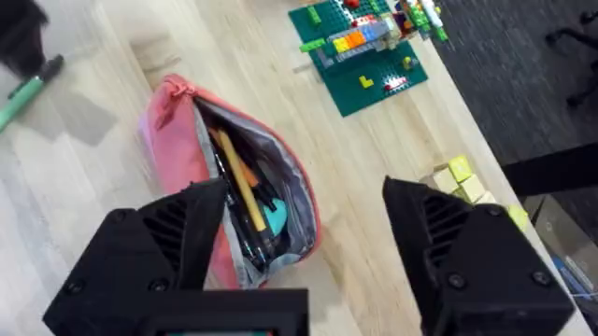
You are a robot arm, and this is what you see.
### Which one is farther, camera-wise: the spot at (x=320, y=195) or the yellow-orange pen @ (x=240, y=183)? Tell me briefly.
The spot at (x=320, y=195) is further away.

### Could you estimate how far the bag @ (x=178, y=150) is from the camera? (in inches) Tell me briefly.
The depth is 12.0 in.

### What's the depth to the spot at (x=558, y=97)? (in inches) Tell me briefly.
I'd estimate 77.0 in.

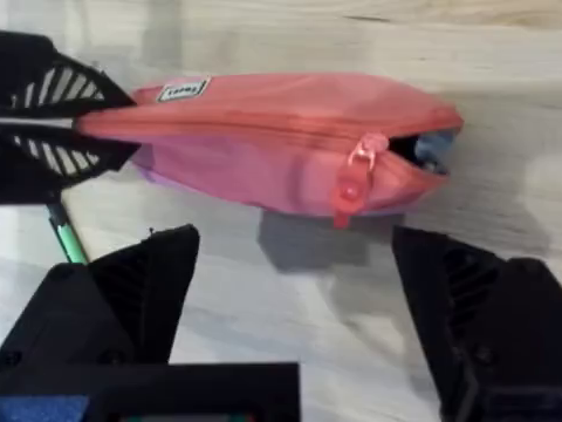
### Which one is farther, camera-wise: the spot at (x=413, y=358) or the bag @ (x=287, y=140)? Tell me briefly.
The spot at (x=413, y=358) is further away.

### Could you estimate how far the spot at (x=210, y=31) is from the camera? (in inches) Tell me briefly.
The depth is 12.4 in.

### What's the depth to the spot at (x=550, y=161)? (in inches) Tell me briefly.
I'd estimate 10.3 in.

